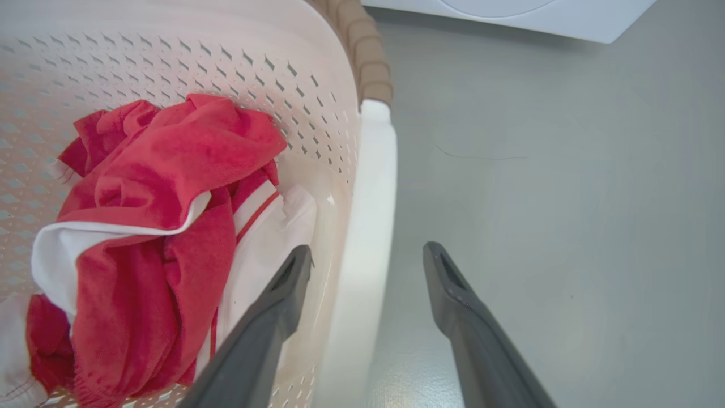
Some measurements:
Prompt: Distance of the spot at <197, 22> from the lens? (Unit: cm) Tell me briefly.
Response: Estimated at 11.9 cm.

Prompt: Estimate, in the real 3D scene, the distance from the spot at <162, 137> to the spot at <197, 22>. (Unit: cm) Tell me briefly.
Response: Around 5.5 cm, point to point.

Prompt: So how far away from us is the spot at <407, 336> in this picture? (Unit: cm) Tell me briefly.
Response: 19.6 cm, roughly.

